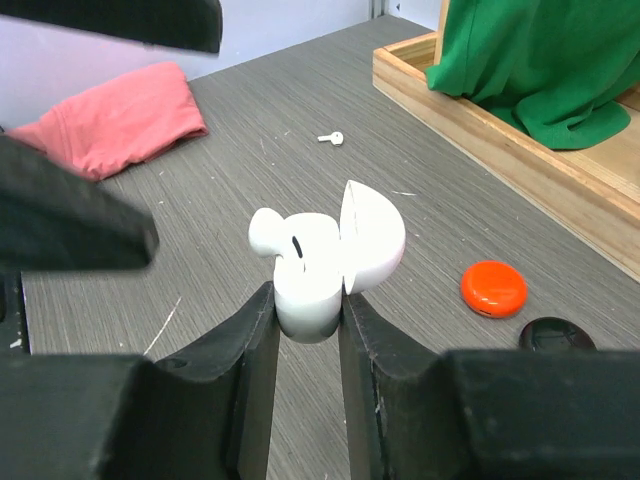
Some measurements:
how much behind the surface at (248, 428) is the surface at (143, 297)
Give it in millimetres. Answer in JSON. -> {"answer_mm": 272}
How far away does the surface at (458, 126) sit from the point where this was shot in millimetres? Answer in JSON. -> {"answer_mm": 441}
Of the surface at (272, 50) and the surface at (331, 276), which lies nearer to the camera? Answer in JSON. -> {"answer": "surface at (331, 276)"}
